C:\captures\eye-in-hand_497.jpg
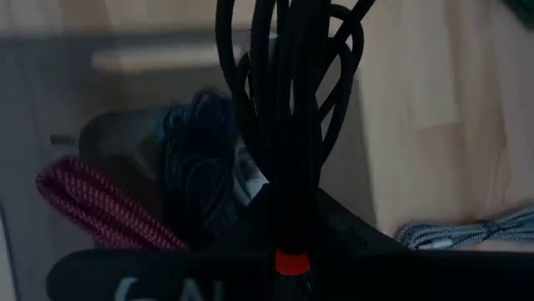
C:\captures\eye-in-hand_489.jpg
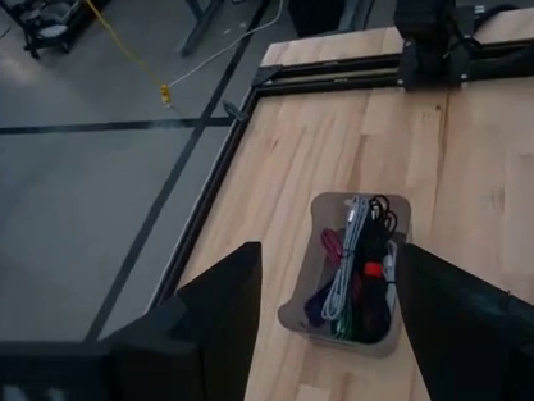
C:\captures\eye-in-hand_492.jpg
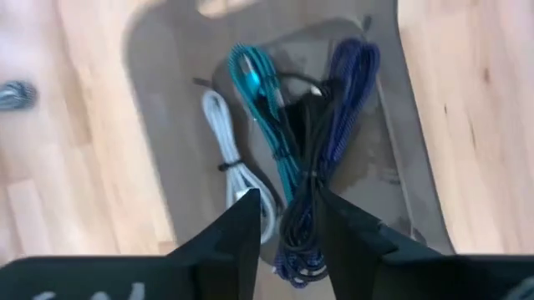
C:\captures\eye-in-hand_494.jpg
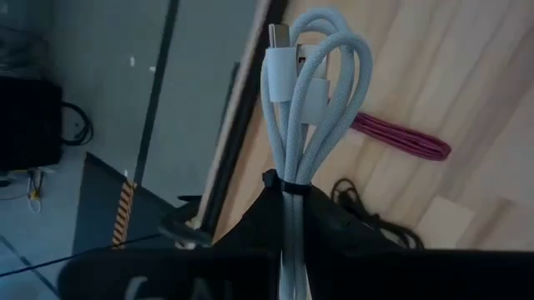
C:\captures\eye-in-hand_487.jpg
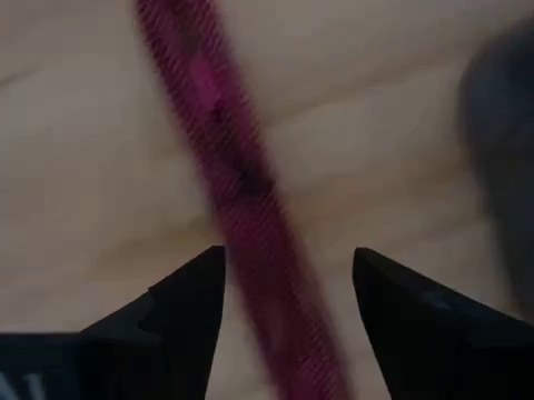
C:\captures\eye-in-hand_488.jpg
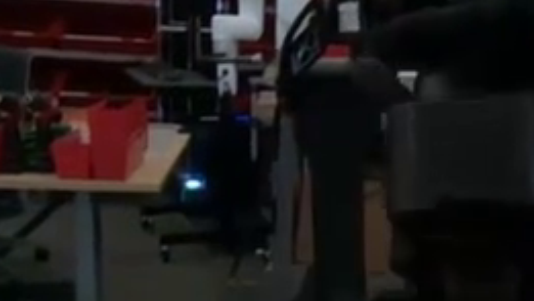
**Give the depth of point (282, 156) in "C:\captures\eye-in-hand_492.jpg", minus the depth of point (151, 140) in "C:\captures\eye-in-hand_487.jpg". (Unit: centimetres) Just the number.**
7.2

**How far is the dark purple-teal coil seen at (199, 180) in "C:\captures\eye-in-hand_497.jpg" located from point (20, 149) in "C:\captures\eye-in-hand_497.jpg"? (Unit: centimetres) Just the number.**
9.8

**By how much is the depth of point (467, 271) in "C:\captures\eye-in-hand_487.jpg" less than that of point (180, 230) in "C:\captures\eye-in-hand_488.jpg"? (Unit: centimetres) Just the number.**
372.7

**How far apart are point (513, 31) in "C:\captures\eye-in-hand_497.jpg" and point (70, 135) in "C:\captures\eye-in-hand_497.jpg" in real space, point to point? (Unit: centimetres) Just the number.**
35.9

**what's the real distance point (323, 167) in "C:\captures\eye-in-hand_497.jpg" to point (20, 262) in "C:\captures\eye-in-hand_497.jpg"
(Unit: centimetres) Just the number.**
18.7

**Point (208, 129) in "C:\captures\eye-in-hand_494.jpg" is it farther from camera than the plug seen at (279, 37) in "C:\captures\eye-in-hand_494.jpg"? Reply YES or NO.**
YES.

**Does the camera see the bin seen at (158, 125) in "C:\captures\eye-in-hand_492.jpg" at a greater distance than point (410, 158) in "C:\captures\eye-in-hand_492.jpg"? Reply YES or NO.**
YES.

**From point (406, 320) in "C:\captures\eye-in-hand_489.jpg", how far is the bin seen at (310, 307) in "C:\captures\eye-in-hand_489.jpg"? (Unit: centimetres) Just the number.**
49.0

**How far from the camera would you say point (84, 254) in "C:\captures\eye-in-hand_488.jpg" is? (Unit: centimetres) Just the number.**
237.9

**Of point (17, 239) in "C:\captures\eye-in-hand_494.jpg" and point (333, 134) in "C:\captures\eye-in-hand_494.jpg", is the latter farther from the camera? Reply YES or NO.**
NO.

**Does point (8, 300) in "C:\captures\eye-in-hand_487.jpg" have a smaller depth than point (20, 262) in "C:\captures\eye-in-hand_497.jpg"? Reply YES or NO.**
YES.

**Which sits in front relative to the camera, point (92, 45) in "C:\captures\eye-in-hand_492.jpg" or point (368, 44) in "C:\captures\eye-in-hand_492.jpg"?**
point (368, 44) in "C:\captures\eye-in-hand_492.jpg"

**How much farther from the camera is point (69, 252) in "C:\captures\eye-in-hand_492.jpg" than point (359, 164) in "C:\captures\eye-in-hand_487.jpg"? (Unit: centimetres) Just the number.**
15.8

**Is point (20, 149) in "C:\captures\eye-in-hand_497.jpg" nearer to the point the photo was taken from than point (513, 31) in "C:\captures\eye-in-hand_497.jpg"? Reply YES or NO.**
YES.

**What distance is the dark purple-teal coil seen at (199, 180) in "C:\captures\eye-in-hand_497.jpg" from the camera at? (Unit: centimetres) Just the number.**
15.8

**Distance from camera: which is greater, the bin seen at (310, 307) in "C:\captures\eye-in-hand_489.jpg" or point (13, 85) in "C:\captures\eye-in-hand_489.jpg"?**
point (13, 85) in "C:\captures\eye-in-hand_489.jpg"

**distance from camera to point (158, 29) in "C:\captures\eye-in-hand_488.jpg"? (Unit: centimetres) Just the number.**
432.7

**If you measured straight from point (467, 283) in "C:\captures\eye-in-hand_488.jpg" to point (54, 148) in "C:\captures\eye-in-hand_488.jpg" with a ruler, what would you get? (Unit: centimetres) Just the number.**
200.4

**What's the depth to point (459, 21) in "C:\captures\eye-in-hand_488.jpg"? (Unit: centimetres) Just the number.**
22.4

